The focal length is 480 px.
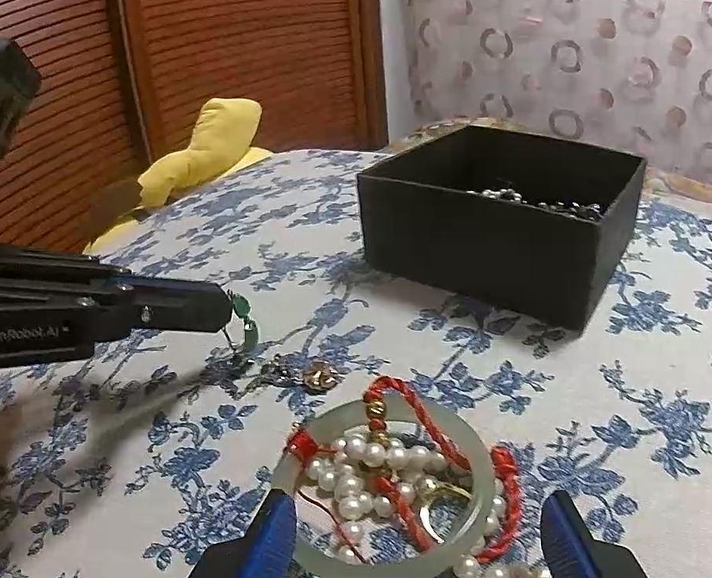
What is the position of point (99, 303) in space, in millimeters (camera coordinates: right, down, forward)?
(-88, 1, 149)

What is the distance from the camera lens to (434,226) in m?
0.233

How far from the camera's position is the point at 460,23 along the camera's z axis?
1975 millimetres

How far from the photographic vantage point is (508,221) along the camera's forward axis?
20.4cm

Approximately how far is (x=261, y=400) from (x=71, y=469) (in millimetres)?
97

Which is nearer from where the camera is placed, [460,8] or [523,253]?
[523,253]

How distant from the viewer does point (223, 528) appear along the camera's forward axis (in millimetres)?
147

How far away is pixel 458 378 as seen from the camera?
0.194m

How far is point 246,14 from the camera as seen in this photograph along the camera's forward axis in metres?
0.975

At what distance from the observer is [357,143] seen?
56.94 inches

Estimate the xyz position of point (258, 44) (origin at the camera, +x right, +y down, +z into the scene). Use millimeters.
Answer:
(-245, -593, 1033)

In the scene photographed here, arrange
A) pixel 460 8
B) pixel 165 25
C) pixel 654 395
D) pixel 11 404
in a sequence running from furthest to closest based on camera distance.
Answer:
pixel 460 8 > pixel 165 25 > pixel 11 404 > pixel 654 395

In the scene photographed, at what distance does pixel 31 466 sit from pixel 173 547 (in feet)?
0.337

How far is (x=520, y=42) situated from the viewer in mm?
1867

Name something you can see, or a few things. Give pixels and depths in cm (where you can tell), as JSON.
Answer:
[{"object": "yellow plush toy", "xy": [203, 151], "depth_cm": 69.2}, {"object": "jade bangle", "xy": [343, 561]}, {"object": "black box", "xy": [500, 237], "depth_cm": 21.1}]

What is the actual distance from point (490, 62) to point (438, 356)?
7.112ft

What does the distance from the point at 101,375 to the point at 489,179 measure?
0.913 feet

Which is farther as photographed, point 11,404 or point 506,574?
point 11,404
